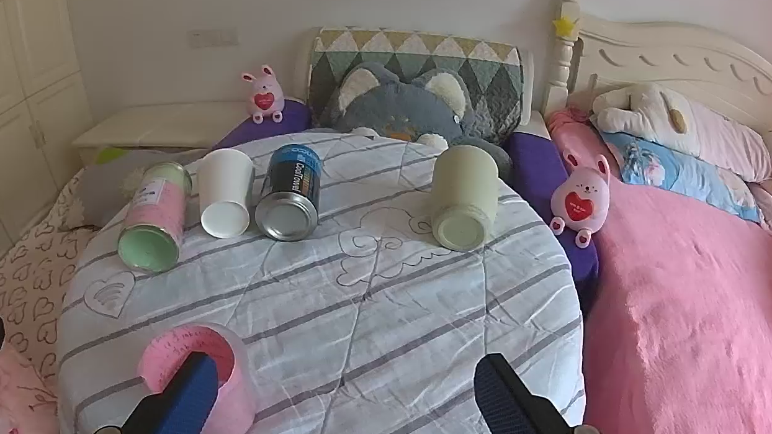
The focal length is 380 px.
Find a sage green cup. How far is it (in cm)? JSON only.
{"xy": [462, 203], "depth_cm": 34.3}
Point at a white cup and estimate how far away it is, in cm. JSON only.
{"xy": [224, 203], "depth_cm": 36.4}
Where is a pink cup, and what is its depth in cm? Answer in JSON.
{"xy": [233, 408], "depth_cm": 21.0}
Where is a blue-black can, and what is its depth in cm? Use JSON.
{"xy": [291, 192], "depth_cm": 36.0}
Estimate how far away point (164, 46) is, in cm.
135.4
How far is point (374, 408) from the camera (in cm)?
24.8
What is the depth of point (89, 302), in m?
0.32
